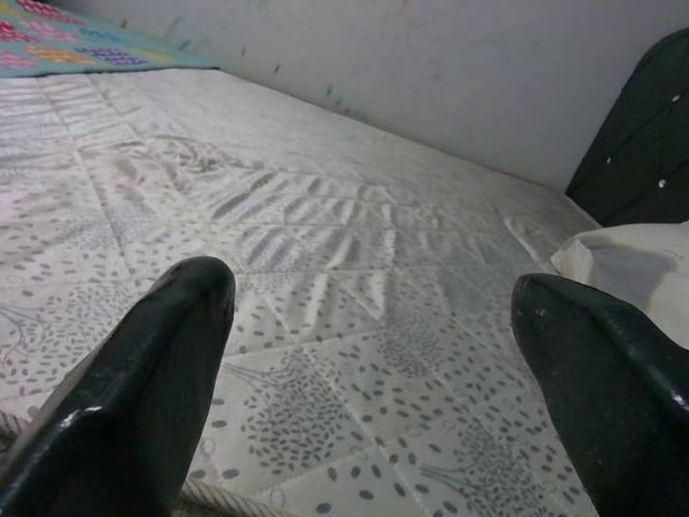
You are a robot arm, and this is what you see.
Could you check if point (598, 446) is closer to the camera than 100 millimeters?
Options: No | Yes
Yes

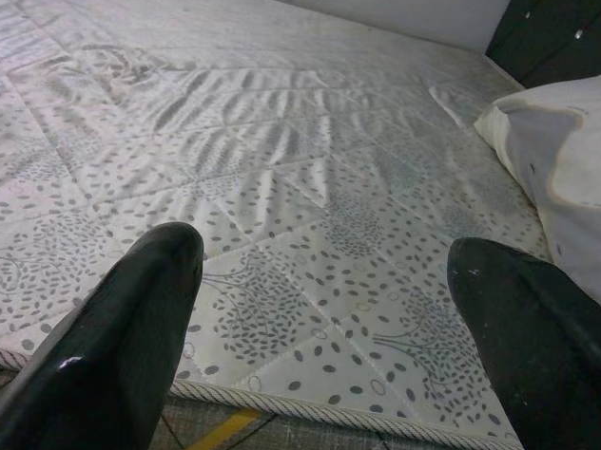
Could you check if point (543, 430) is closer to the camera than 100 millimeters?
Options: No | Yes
Yes

